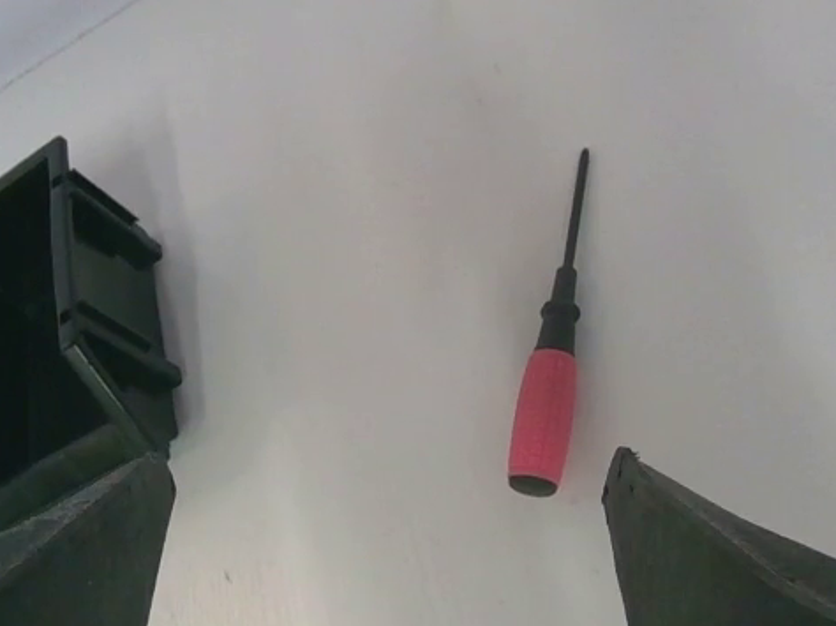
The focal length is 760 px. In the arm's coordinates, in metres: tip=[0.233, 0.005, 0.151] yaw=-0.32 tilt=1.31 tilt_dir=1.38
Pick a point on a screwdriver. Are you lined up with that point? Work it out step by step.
Screwdriver: at (547, 387)
Spot straight below the gripper: (561, 571)
Offset right in the image ≈ 0.003 m
Offset up in the image ≈ 0.063 m
Image right, in the arm's axes = (cos(yaw), sin(yaw)) = (cos(-0.32), sin(-0.32)) = (0.949, -0.315)
Image up, in the arm's axes = (-sin(yaw), cos(yaw)) = (0.315, 0.949)
Move = offset right × image right + offset up × image up = 0.003 × (0.949, -0.315) + 0.063 × (0.315, 0.949) = (0.023, 0.059) m
Goal = tip + move = (0.233, 0.005) + (0.023, 0.059) = (0.256, 0.064) m
Distance to move = √(0.023² + 0.059²) = 0.063 m
Lined up (within 0.02 m)? 0.063 ≥ 0.02, so no
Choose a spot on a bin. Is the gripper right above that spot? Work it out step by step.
Bin: at (117, 298)
Spot straight below the gripper: (561, 571)
Offset right in the image ≈ -0.197 m
Offset up in the image ≈ 0.138 m
Image right, in the arm's axes = (cos(yaw), sin(yaw)) = (cos(-0.32), sin(-0.32)) = (0.949, -0.315)
Image up, in the arm's axes = (-sin(yaw), cos(yaw)) = (0.315, 0.949)
Move = offset right × image right + offset up × image up = -0.197 × (0.949, -0.315) + 0.138 × (0.315, 0.949) = (-0.143, 0.193) m
Goal = tip + move = (0.233, 0.005) + (-0.143, 0.193) = (0.090, 0.198) m
Distance to move = √((-0.143)² + 0.193²) = 0.240 m
Lined up (within 0.02 m)? 0.240 ≥ 0.02, so no
